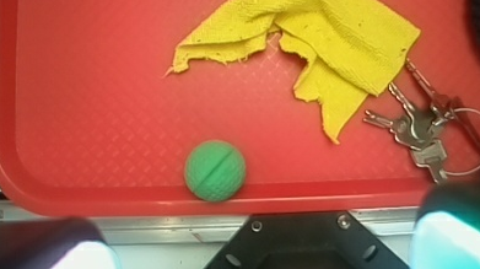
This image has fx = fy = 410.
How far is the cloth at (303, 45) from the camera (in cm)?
30.1
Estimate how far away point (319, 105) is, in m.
0.302
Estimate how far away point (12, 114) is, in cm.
29.8
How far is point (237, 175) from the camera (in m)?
0.280
